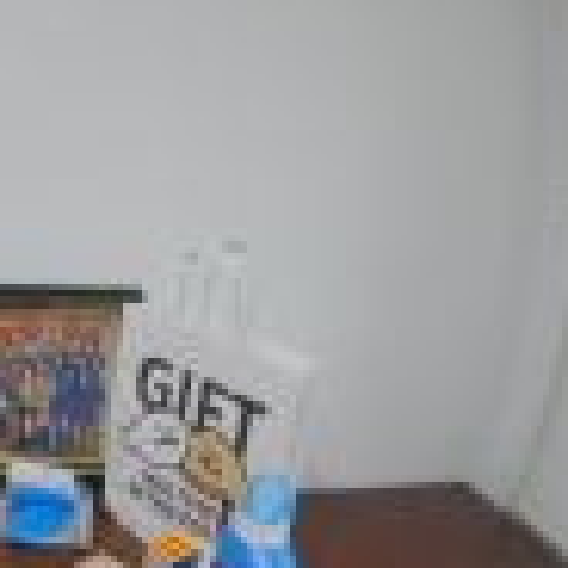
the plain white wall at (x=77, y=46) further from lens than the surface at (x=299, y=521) no
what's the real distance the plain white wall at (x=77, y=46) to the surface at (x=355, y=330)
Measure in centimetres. About 80.2 centimetres apart.
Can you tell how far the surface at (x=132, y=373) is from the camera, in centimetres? The camera is 76.6 centimetres from the surface at (x=132, y=373).
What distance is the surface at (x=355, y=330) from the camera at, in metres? The surface at (x=355, y=330) sits about 1.189 metres away.
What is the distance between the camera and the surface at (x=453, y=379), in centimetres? Roughly 136.3 centimetres.
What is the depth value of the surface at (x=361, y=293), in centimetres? It's about 118.1 centimetres away.
